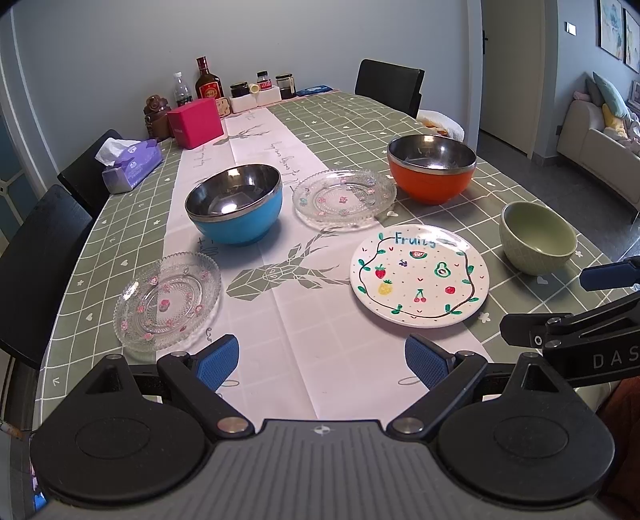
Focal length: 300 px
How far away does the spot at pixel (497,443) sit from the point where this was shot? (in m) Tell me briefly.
Somewhere near 0.048m.
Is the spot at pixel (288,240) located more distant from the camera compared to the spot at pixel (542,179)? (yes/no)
No.
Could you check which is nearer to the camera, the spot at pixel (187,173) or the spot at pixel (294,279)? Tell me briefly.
Going with the spot at pixel (294,279).
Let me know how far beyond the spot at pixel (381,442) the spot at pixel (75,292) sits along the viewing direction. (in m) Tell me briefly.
0.307m, approximately.
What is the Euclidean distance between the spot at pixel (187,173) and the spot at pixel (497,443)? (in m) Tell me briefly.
Best guess: 0.707m.
